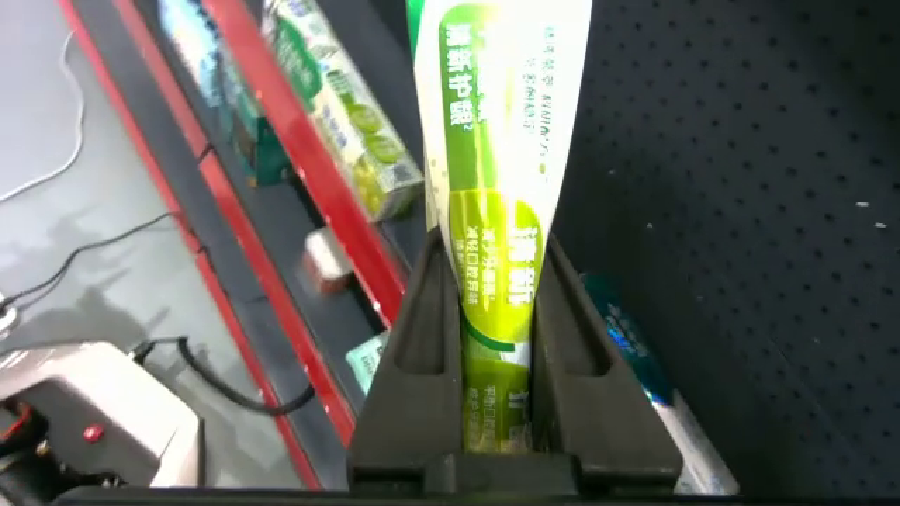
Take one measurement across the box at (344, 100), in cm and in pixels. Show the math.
Real size: about 5.6 cm
Edges: (314, 120), (366, 87)
Apparent size = sqrt((366 - 314)^2 + (120 - 87)^2) = 62 px
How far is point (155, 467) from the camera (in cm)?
83.3
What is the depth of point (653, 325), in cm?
51.7
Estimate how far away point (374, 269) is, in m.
0.401
